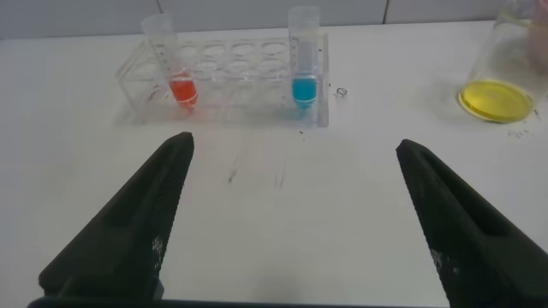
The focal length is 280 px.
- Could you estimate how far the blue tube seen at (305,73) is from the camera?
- 28.7 cm
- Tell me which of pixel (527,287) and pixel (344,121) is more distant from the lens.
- Pixel (344,121)
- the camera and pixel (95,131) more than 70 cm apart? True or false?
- False
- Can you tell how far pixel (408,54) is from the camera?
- 41.4 cm
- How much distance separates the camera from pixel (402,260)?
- 22.2 cm
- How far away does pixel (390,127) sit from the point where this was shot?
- 32.0 cm
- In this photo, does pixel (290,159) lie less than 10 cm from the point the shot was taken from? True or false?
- False
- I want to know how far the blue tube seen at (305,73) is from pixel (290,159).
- 9.2 cm
